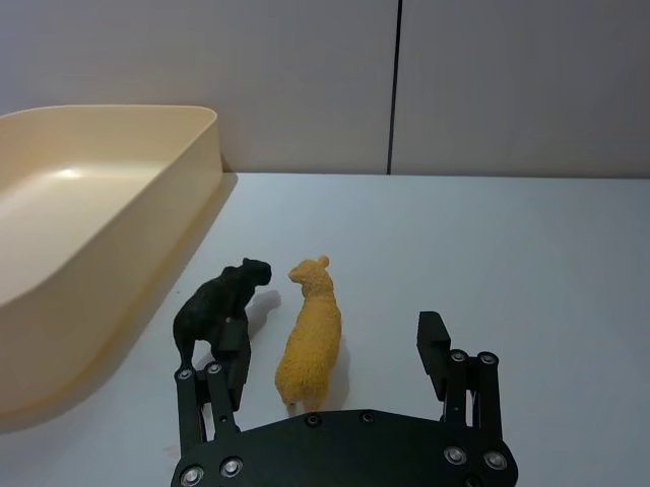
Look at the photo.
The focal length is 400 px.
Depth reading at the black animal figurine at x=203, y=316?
Looks like 22.9 centimetres.
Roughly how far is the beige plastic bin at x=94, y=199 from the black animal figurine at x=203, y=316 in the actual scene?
Roughly 30.3 centimetres in a straight line.
